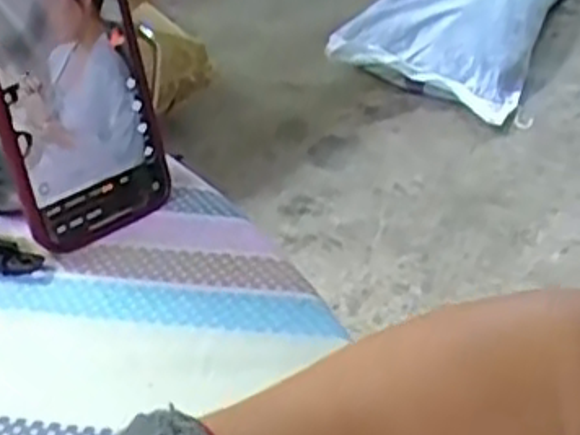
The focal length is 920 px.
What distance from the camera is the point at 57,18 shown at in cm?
40.6

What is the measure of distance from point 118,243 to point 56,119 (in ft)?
0.218

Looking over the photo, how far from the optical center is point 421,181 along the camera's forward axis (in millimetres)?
1964

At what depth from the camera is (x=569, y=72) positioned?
2.160 metres

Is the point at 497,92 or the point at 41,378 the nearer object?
the point at 41,378

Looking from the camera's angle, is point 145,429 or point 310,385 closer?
point 145,429

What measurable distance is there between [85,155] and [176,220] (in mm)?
57

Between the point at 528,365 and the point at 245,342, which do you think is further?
the point at 245,342

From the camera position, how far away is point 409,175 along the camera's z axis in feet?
6.435

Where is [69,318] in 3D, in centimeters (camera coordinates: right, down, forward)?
(-9.6, 4.4, 39.5)

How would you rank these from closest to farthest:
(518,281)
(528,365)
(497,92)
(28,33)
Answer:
(528,365), (28,33), (518,281), (497,92)

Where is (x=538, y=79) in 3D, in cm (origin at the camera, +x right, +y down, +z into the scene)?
(74.2, -41.6, 279.8)

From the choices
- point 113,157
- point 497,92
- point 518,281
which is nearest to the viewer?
point 113,157

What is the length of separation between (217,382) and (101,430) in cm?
5.0

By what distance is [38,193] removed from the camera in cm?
41.7

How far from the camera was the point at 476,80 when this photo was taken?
2.158 metres

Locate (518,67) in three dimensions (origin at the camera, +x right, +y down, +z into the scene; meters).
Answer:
(0.588, -0.387, 2.402)

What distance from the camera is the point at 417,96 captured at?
223.3cm

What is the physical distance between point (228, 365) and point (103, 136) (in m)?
0.132

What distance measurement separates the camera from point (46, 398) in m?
0.354

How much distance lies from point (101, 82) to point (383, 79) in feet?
6.433

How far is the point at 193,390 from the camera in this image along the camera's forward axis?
1.181 ft

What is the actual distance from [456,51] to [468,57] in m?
0.042
